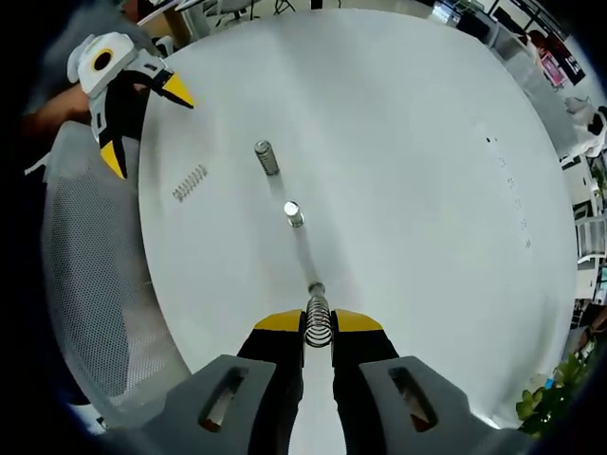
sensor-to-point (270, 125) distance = 0.224 metres
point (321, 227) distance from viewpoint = 0.205 metres
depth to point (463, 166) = 0.220 metres
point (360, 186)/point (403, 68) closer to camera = point (360, 186)
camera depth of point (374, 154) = 0.218 metres
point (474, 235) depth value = 0.204 metres
